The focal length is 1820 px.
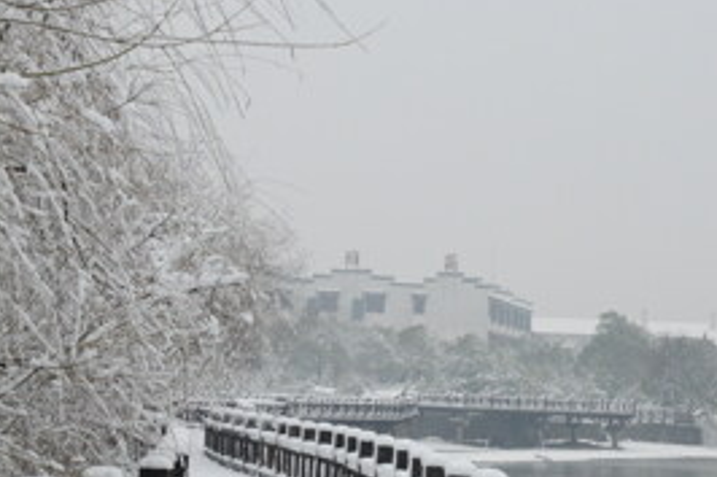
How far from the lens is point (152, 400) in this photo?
9986 mm

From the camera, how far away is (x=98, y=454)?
34.5 ft

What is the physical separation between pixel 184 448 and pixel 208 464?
62.9ft

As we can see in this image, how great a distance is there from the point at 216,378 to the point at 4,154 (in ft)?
33.3

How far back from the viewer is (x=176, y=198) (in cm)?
737

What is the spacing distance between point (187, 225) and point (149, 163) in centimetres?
311

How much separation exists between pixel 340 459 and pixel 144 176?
14435mm

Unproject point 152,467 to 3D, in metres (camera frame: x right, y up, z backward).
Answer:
(-1.22, -1.36, -10.81)

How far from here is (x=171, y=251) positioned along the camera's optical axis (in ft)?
33.5

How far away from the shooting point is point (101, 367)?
7815 millimetres

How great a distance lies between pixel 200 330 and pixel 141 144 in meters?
5.37

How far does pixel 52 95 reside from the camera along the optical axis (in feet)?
17.1

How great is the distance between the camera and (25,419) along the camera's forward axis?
823 centimetres

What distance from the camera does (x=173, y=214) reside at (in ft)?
24.8

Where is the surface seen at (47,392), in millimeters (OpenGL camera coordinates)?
(-1386, -685, -8088)

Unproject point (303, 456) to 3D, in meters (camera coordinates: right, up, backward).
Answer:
(-0.76, -2.99, -25.14)

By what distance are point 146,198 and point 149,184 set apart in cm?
41

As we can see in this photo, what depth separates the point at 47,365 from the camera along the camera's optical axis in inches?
268
